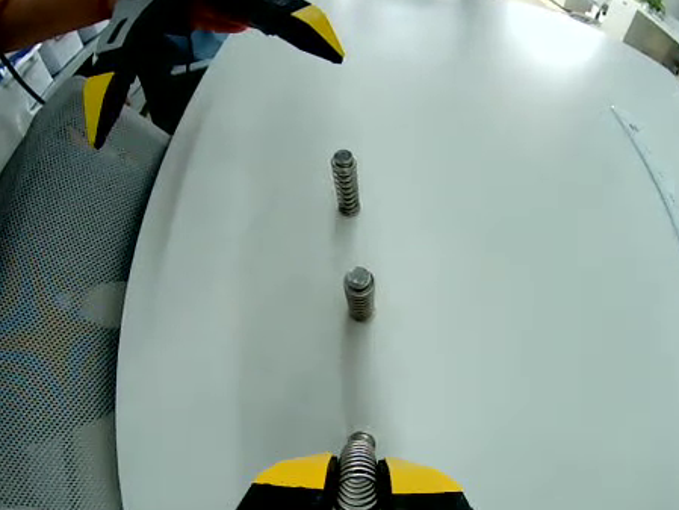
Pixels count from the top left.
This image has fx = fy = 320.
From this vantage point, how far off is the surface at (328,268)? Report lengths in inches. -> Depth: 8.8 inches.
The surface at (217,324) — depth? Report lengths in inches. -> It's roughly 8.4 inches from the lens.
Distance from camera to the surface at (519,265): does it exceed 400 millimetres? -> no
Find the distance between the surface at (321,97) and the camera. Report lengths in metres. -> Approximately 0.309 metres.
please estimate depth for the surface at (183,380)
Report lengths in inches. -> Estimated at 7.7 inches.
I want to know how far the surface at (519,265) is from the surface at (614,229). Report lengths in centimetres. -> Roughly 13.0 centimetres in a straight line.
